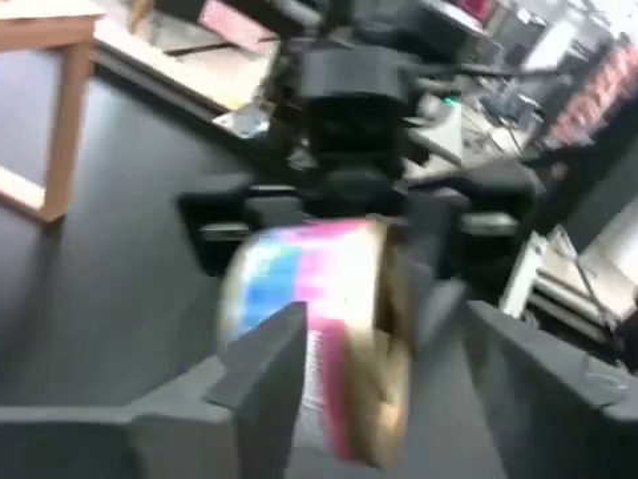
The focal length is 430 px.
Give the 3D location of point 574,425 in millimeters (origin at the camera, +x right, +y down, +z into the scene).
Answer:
(38, 27, 60)

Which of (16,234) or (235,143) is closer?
(16,234)

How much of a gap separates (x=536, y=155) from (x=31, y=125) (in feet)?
1.829

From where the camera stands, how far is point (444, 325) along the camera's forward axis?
0.486 m

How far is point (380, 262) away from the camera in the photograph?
13.4 centimetres

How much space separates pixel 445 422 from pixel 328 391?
300 millimetres

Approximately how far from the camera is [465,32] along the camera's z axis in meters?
0.248

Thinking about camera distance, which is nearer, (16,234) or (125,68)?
(16,234)

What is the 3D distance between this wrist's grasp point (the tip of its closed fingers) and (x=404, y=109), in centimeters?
13.3

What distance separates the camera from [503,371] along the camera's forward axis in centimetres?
8.2

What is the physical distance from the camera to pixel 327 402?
0.117 metres

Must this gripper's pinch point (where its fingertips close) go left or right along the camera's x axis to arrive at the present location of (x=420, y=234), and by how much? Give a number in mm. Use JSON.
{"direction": "right", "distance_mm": 31}

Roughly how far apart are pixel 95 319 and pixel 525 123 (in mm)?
5488

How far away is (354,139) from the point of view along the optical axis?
22.5 cm

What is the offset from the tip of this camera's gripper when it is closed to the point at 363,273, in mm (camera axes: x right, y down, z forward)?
(-5, -10, 14)

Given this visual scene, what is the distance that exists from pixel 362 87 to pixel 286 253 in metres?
0.105

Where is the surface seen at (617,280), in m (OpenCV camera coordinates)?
(2.501, 0.339, 3.417)

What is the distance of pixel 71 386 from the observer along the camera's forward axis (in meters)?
0.267

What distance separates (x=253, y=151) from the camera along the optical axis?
1.942 ft

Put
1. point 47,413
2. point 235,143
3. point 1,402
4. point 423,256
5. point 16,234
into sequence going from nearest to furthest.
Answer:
point 47,413
point 423,256
point 1,402
point 16,234
point 235,143

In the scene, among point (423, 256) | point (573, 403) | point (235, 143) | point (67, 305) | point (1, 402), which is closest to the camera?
point (573, 403)

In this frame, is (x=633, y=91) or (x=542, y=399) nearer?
(x=542, y=399)

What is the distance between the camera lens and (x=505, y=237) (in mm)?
227

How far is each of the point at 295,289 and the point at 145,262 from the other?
0.281m

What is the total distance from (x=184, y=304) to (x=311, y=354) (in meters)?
0.259

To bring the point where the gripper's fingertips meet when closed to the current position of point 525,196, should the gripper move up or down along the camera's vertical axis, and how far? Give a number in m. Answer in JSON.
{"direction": "up", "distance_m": 0.042}

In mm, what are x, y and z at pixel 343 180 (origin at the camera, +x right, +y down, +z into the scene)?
(13, -31, 230)
